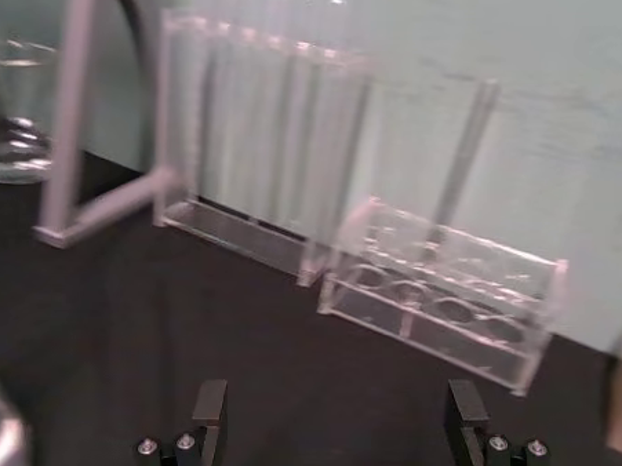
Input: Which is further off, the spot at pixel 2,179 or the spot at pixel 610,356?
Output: The spot at pixel 2,179
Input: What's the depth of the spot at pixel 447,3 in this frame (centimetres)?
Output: About 37.9 cm
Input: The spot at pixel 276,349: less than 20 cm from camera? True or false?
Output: False
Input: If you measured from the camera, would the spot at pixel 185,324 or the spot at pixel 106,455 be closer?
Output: The spot at pixel 106,455
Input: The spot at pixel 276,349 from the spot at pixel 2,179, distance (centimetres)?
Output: About 32.7 cm
